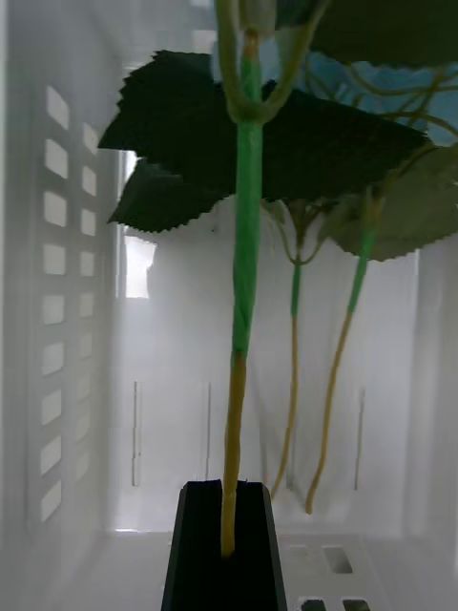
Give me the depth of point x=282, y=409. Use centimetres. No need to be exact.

Approximately 26 centimetres.

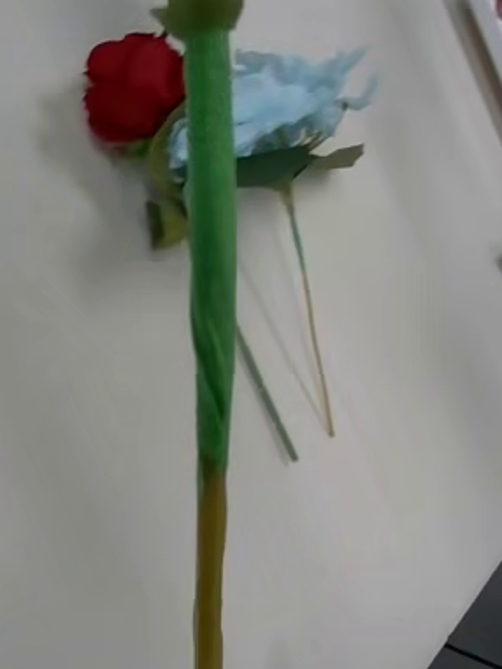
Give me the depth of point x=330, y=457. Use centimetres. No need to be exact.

Approximately 54 centimetres.

